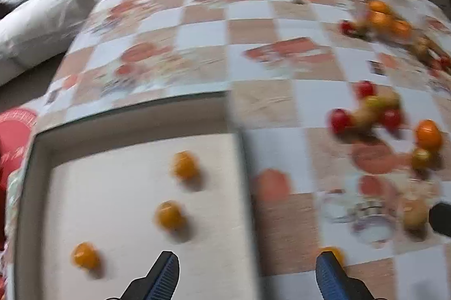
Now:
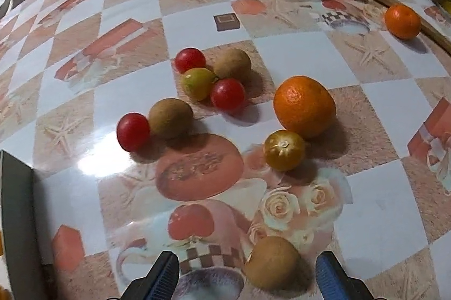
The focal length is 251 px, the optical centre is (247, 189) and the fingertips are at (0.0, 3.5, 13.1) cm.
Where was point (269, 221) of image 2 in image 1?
[409, 195]
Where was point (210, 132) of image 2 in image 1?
[378, 137]
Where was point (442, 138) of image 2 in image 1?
out of view
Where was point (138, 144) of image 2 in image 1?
[343, 131]
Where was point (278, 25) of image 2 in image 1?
[405, 81]
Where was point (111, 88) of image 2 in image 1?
[306, 85]
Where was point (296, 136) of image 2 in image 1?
[428, 152]
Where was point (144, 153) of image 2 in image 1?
[340, 137]
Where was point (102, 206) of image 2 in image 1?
[309, 162]
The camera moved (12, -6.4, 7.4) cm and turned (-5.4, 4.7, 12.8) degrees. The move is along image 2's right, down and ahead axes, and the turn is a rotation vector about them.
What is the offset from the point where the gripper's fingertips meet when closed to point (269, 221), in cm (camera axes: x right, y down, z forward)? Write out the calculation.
Same point in image 1: (409, 195)
Lens distortion: too large to triangulate
Depth ≈ 13.9 cm
Right of the camera = (x - centre x) × depth / focal length = (269 - 247) × 13.9 / 251 = 1.2 cm
Down from the camera = (y - centre y) × depth / focal length = (221 - 189) × 13.9 / 251 = 1.8 cm
Offset = (right, down, depth) - fingertips = (1.2, 1.8, 13.9) - (0.0, 3.5, 13.1) = (1.2, -1.7, 0.8) cm
Would the fingertips close on that exact spot? maybe
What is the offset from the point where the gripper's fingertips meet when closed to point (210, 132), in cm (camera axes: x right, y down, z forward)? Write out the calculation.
Same point in image 1: (378, 137)
Lens distortion: too large to triangulate
Depth ≈ 15.3 cm
Right of the camera = (x - centre x) × depth / focal length = (210 - 247) × 15.3 / 251 = -2.3 cm
Down from the camera = (y - centre y) × depth / focal length = (132 - 189) × 15.3 / 251 = -3.5 cm
Offset = (right, down, depth) - fingertips = (-2.3, -3.5, 15.3) - (0.0, 3.5, 13.1) = (-2.3, -7.0, 2.2) cm
Would the fingertips close on that exact spot? no
